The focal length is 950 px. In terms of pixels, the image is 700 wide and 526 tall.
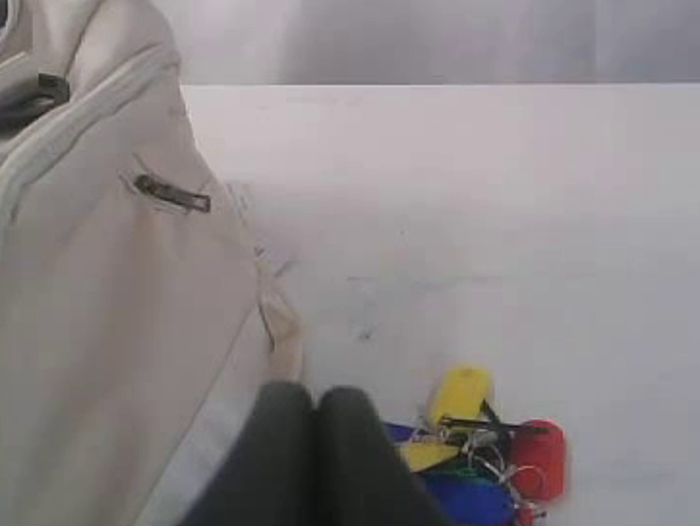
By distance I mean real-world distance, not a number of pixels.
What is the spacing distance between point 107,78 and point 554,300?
0.27 m

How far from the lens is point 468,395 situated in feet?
1.50

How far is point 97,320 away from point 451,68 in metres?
0.49

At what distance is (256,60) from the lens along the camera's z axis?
0.83 metres

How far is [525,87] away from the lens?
74.3 cm

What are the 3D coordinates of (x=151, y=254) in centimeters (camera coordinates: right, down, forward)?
(-8.9, -0.4, 42.8)

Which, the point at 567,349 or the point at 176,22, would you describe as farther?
the point at 176,22

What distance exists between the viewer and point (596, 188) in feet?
1.99

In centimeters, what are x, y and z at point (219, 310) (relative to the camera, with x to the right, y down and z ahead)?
(-6.2, 2.2, 45.0)

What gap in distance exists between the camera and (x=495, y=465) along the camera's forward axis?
41.1cm

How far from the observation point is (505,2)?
746 millimetres

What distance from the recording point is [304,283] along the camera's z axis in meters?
0.56

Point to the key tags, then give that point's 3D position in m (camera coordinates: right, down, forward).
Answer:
(482,468), at (0.055, 0.086, 0.407)

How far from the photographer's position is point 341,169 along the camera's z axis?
67.0 centimetres

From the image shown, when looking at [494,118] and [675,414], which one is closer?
[675,414]

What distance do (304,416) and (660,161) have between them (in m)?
0.56

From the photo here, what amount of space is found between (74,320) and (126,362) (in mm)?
39

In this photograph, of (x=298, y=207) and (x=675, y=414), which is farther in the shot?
(x=298, y=207)
